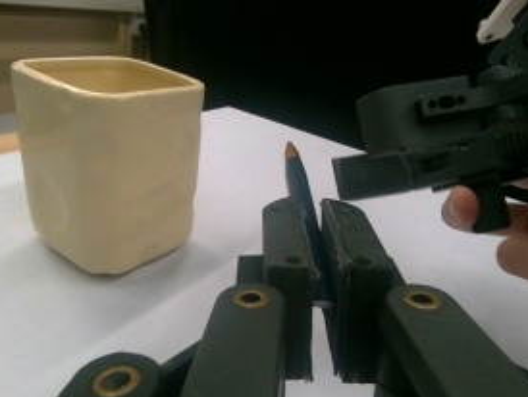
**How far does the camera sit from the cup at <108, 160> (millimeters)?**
211 mm

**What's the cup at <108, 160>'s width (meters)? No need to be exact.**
0.10 m

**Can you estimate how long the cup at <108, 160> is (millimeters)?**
139 mm

